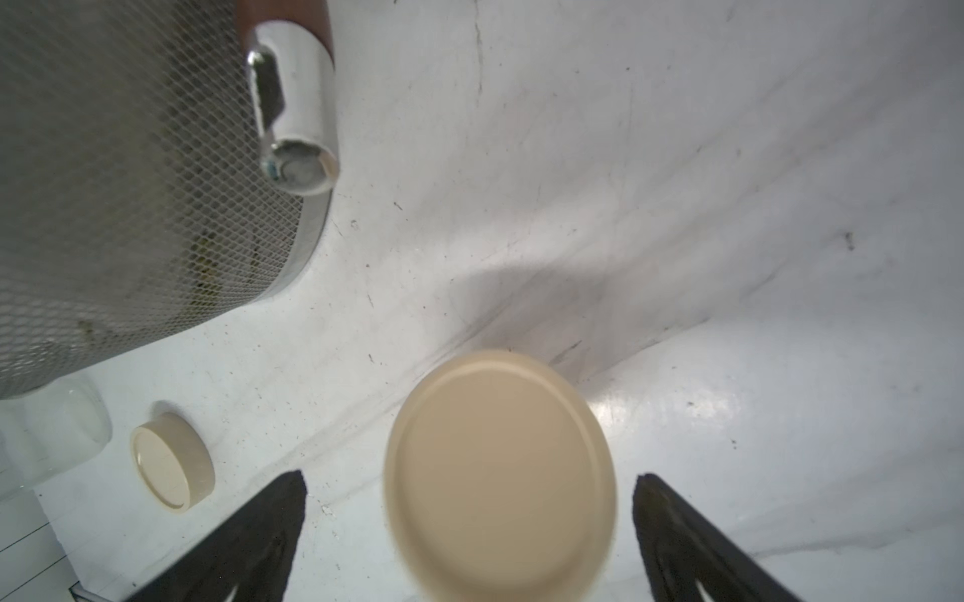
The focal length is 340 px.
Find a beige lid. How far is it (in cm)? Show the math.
Position in the image: (175, 469)
Opposite edges: (146, 422), (199, 500)
Size in pixels = sqrt((199 - 146)^2 + (500 - 422)^2) = 94 px
Actual size ≈ 7.8 cm
Distance = focal length * actual size / size in pixels = 340 * 7.8 / 94 = 28.2 cm
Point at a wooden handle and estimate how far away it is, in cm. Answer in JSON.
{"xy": [319, 23], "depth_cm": 9.1}
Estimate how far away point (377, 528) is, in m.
0.226
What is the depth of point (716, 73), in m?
0.108
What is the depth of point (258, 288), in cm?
17.6
